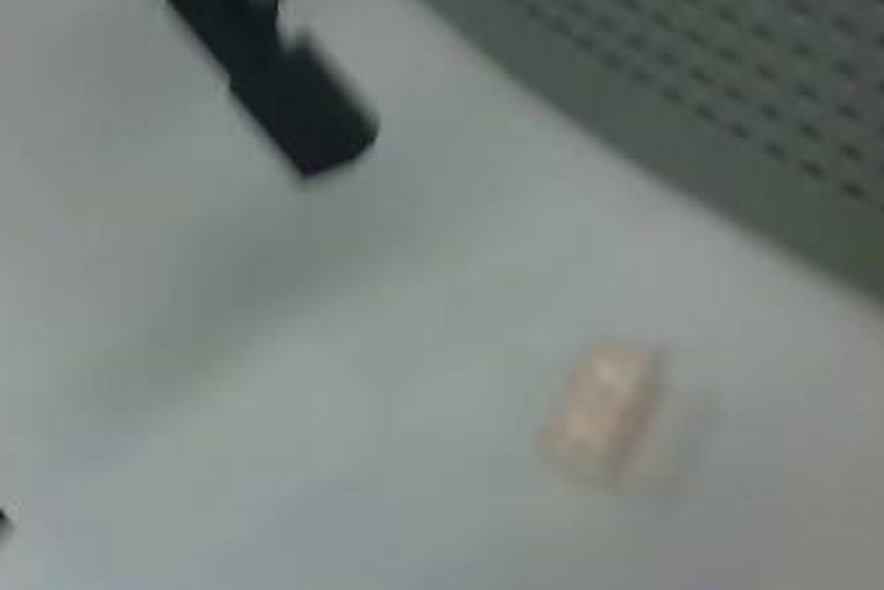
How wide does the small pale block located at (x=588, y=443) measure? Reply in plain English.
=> Just about 1.8 cm.
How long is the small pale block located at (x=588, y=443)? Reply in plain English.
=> Somewhere around 3.5 cm.
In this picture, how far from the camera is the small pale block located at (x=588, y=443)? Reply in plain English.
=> 34.3 cm or so.
